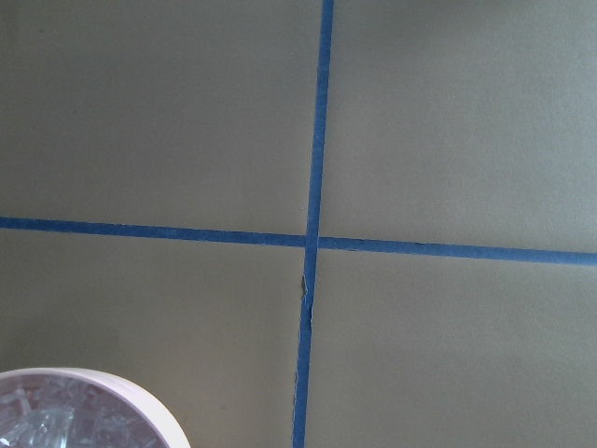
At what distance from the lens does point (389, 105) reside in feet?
1.231

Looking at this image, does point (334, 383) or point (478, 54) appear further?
point (478, 54)

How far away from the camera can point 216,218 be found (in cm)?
37.1

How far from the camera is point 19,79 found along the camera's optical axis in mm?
392

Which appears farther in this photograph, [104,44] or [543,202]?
[104,44]

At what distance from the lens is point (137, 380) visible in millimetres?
358

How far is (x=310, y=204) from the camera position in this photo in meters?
0.369

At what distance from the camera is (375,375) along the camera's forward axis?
13.84 inches

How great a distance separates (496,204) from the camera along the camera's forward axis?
362mm

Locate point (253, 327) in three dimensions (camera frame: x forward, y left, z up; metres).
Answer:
(0.359, 0.039, -0.087)

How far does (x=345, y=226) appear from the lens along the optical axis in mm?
365

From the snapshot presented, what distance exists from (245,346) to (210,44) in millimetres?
268

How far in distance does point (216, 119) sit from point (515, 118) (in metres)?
0.258

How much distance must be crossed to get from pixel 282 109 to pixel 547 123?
227mm

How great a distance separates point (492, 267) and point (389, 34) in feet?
0.724

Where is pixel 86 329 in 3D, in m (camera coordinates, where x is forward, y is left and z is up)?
(0.364, 0.180, -0.090)

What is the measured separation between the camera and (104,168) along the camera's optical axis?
380 mm

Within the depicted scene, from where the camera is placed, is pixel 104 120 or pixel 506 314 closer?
pixel 506 314

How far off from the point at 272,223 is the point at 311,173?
5.5 centimetres

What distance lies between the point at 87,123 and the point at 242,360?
249 mm

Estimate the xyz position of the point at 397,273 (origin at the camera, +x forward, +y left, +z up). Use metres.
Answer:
(0.359, -0.082, -0.043)
